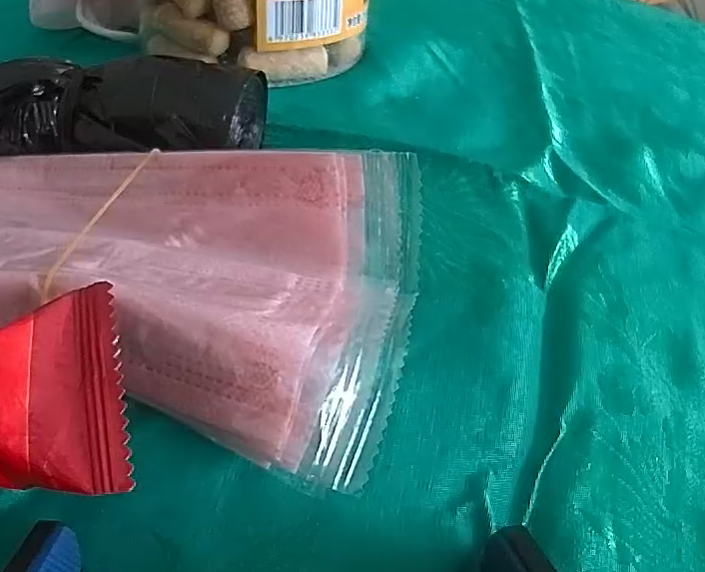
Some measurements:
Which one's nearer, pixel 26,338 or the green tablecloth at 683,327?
Pixel 26,338
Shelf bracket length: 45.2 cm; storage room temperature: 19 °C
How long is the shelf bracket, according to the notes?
45.2 cm
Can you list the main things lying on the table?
Pink items in clear wrappers, a red packet, a black bundle, a clear jar of tan pieces
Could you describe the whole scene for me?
A shiny, wrinkled green cloth covers the surface. On the left are flat pink items in clear wrappers with a thin band across them, next to a red packet with a zigzag edge and a dark, shiny bundle. A clear jar of tan pieces with a barcode label sits at the top, and the tips of a gripper show along the bottom edge.
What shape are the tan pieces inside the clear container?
Short, rounded cylinders
